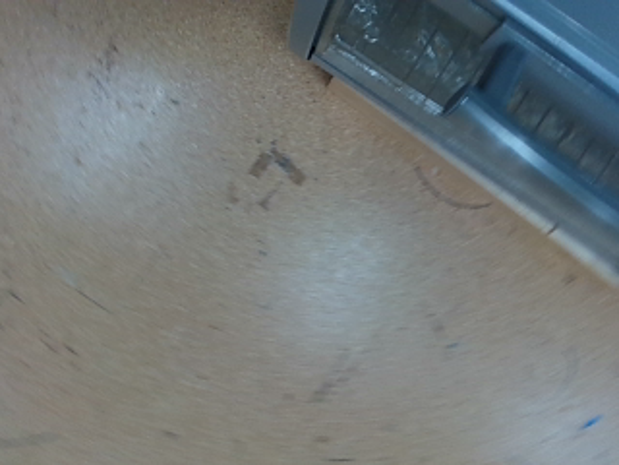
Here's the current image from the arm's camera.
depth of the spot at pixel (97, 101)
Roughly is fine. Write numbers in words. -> forty-nine centimetres
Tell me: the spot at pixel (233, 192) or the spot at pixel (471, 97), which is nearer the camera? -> the spot at pixel (471, 97)
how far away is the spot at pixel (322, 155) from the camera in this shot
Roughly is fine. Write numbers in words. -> fifty-one centimetres
